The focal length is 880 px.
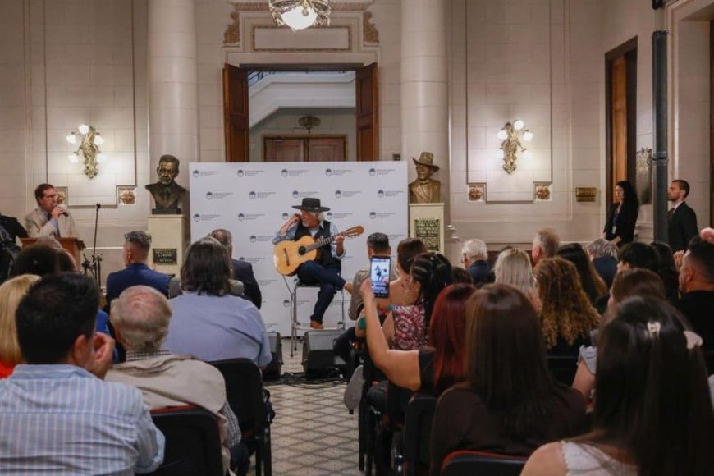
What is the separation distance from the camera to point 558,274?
356 centimetres

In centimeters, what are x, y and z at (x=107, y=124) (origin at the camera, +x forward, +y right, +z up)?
(1171, -333, 152)

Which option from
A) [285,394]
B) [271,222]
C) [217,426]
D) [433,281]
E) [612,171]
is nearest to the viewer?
[217,426]

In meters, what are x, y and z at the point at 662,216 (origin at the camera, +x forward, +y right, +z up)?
(5.22, 1.82, 0.13)

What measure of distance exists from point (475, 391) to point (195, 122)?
359 inches

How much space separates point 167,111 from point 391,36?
324 cm

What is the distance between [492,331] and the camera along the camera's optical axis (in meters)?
2.13

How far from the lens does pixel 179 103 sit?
1061 cm

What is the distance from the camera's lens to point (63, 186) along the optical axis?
11.6m

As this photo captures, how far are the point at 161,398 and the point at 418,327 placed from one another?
1.40 meters

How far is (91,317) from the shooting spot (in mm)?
2021

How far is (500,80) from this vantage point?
1204cm

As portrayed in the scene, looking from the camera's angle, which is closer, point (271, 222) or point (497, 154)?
point (271, 222)

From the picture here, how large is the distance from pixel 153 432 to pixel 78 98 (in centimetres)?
1044

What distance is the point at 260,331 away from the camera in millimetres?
3838

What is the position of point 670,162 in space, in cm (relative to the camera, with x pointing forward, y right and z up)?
(1016, 362, 88)

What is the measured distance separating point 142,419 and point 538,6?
36.4 ft

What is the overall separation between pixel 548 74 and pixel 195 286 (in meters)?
9.14

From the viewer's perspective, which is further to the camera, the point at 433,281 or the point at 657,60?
the point at 657,60

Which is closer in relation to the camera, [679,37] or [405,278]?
[405,278]

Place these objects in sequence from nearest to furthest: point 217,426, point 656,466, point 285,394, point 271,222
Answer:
point 656,466 → point 217,426 → point 285,394 → point 271,222

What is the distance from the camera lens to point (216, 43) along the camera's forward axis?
11.7 meters

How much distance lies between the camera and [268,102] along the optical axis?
16234mm
